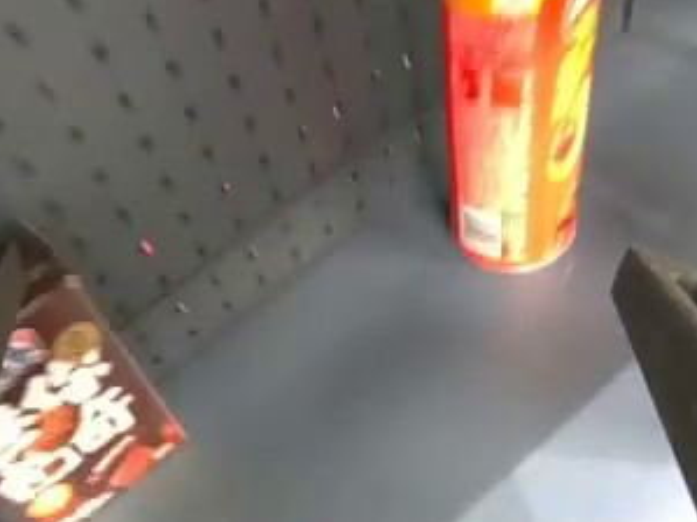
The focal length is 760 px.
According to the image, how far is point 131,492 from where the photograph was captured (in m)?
0.377

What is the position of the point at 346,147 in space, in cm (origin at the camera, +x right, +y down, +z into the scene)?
(-0.2, -6.0, 41.8)

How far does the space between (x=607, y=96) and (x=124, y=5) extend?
1.085 feet

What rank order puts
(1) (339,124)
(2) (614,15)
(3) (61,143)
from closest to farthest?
1. (3) (61,143)
2. (1) (339,124)
3. (2) (614,15)

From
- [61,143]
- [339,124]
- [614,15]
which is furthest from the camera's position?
[614,15]

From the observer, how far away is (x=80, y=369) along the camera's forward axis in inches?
12.07

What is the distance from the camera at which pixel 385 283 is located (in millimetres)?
439

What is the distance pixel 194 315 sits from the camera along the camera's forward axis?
1.341ft

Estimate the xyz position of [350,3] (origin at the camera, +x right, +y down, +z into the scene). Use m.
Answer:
(0.000, -0.119, 0.367)

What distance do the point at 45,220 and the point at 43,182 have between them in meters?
0.018

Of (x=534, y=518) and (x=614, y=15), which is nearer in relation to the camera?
(x=534, y=518)

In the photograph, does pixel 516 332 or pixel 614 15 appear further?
pixel 614 15

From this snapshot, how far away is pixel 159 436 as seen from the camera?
1.222ft

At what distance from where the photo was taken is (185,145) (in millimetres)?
346

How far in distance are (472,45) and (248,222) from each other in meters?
0.142

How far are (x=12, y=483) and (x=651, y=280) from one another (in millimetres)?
291

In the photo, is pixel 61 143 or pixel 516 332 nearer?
pixel 61 143

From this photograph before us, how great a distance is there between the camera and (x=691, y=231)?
1.430 ft

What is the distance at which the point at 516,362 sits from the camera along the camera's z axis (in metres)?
0.398

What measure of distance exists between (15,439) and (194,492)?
103 mm

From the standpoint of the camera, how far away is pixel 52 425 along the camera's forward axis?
0.312 m

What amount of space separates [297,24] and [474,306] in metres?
0.173

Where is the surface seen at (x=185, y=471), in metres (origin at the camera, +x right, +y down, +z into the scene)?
(-0.083, 0.108, 0.381)
